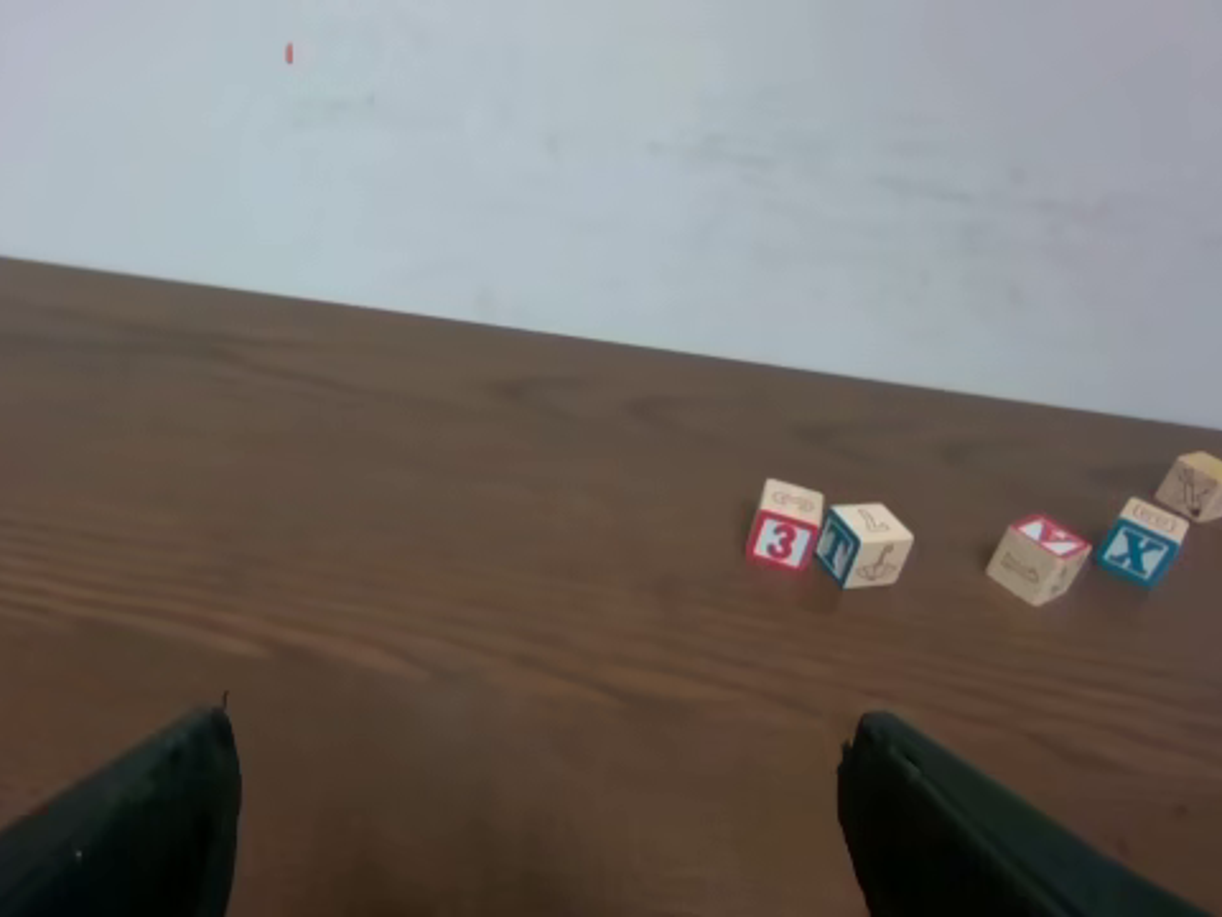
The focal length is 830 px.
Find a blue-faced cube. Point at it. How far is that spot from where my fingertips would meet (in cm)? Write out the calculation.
Where the fingertips would meet: at (534, 752), depth: about 9.5 cm
Blue-faced cube: at (1151, 531), depth: about 41.7 cm
Forward = object depth - fingertip depth = 41.7 - 9.5 = 32.2 cm
Right of the fingertips: about 31.1 cm
Down from the fingertips: about 0.2 cm
Total distance = sqrt(forward^2 + right^2 + down^2) = sqrt(32.2^2 + 31.1^2 + 0.2^2) = 44.8 cm
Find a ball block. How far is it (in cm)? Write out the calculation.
Position in the image: (787, 518)
Opposite edges: (775, 567), (798, 487)
Size in pixels = sqrt((798 - 775)^2 + (567 - 487)^2) = 83 px
True size: about 4.1 cm
Depth = focal length * true size / size in pixels = 830 * 4.1 / 83 = 41.0 cm
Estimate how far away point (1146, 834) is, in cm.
29.6
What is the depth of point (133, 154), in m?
0.559
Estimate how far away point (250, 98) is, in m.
0.536
